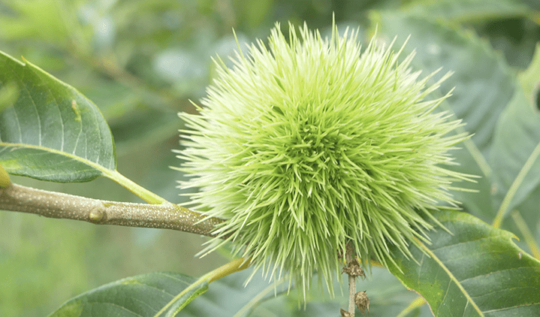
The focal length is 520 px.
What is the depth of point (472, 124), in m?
0.158
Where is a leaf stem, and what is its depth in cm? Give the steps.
Location: (133, 187)
Edge pixels: (101, 169), (167, 202)
Size in the image = √((167 − 101)² + (202 − 169)²) = 74 px
True size ≈ 1.6 cm
Depth = focal length × true size ÷ size in the image = 520 × 1.6 ÷ 74 = 11.2 cm
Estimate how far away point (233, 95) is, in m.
0.117
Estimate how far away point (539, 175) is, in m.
0.138
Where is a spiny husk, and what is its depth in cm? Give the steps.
Location: (318, 154)
Edge pixels: (181, 158), (466, 135)
Size in the image = √((466 − 181)² + (158 − 135)²) = 286 px
True size ≈ 6.1 cm
Depth = focal length × true size ÷ size in the image = 520 × 6.1 ÷ 286 = 11.1 cm
